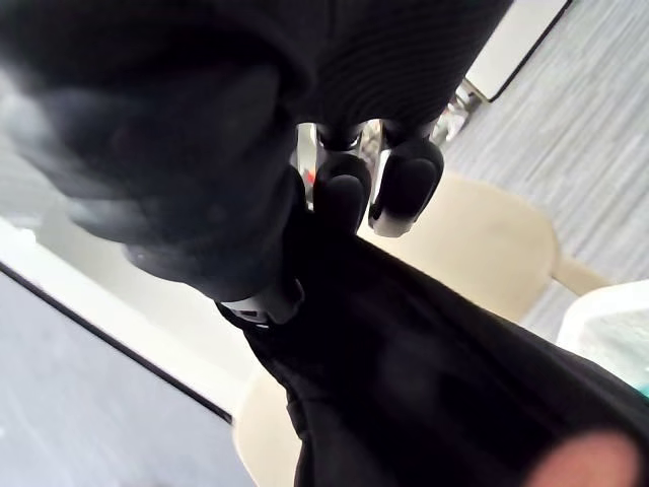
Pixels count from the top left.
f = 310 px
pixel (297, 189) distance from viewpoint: 8 cm
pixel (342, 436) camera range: 9 cm
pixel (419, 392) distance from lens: 9 cm
